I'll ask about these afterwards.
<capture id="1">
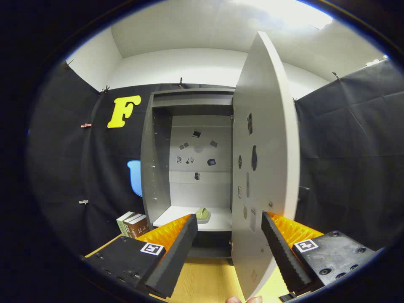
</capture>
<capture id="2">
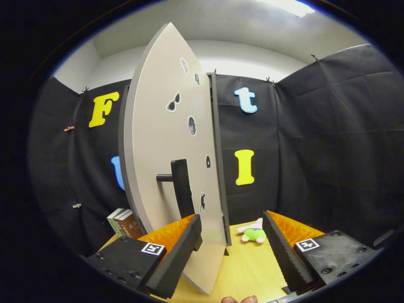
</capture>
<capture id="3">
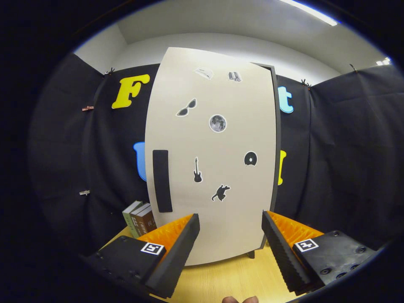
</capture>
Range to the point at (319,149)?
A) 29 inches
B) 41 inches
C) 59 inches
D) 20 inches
A
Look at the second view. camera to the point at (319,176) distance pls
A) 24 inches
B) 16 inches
A
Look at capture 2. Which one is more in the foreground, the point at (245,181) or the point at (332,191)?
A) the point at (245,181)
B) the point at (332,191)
B
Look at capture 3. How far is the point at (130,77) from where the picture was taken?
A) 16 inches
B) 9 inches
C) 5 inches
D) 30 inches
D
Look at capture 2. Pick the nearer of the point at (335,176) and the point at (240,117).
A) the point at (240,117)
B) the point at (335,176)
B
